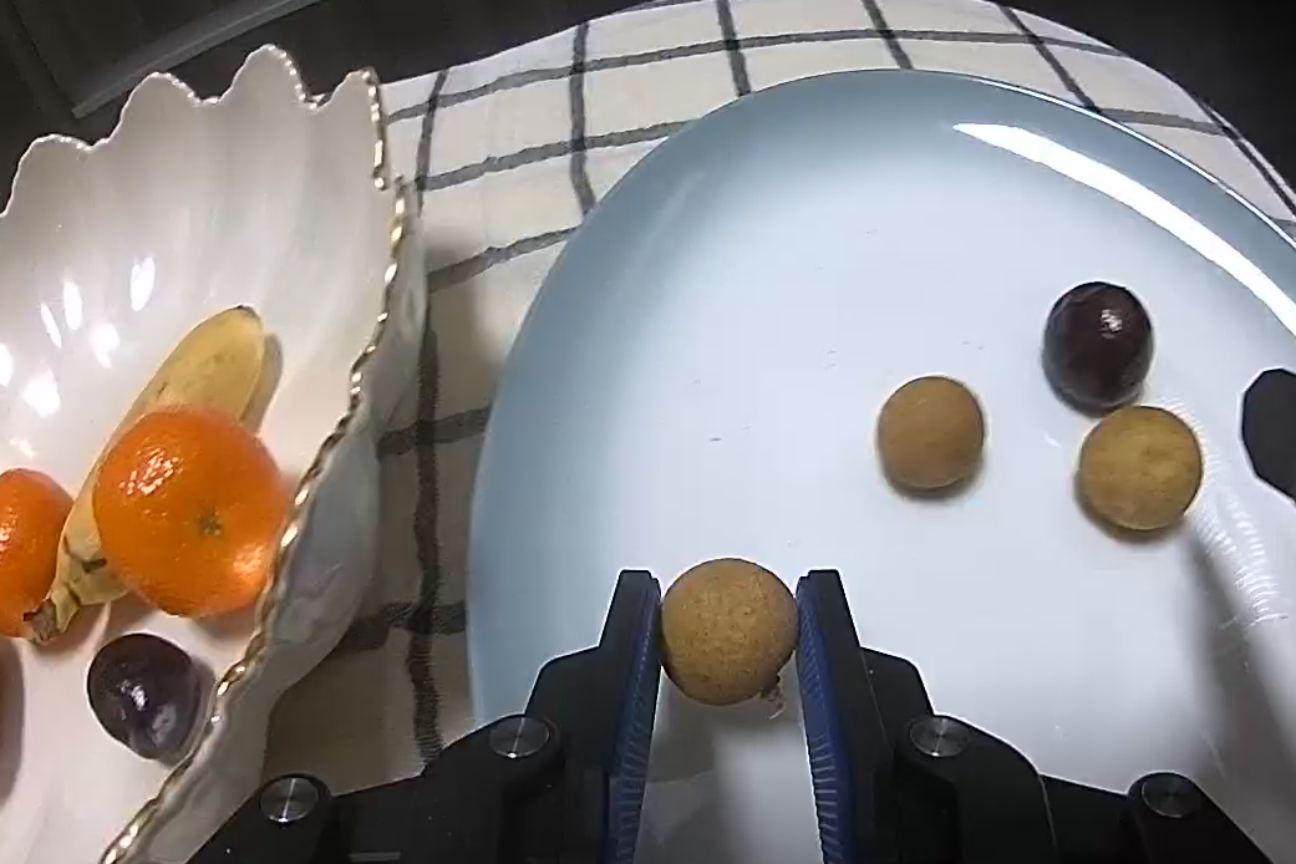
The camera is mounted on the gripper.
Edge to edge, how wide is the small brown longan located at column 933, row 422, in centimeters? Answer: Around 2.3 cm across.
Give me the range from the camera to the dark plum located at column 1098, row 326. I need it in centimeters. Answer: 15.8 cm, roughly.
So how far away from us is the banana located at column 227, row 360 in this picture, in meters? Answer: Its depth is about 0.177 m.
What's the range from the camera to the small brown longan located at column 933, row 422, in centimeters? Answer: Roughly 15.3 cm from the viewpoint.
